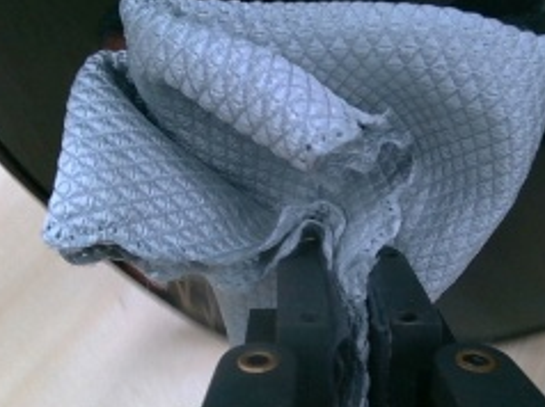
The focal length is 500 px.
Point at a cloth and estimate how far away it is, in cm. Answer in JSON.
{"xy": [333, 117], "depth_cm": 8.2}
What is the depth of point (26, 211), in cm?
20.7
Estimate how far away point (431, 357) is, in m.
0.074
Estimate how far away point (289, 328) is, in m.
0.076
